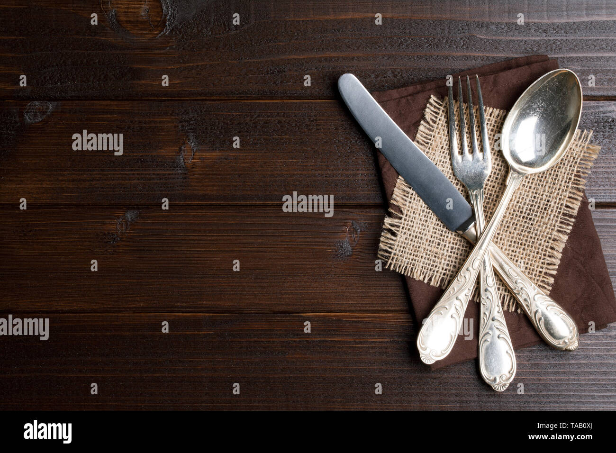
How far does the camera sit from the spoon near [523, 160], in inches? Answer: ~14.1 inches.
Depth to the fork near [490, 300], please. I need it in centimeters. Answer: ~35.1 centimeters.
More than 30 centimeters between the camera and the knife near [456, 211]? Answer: Yes.
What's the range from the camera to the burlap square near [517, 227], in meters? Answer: ~0.360 meters.
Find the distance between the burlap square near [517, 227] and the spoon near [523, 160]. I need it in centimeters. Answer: ~4.4 centimeters.
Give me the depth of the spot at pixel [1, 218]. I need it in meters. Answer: ~0.372 meters.
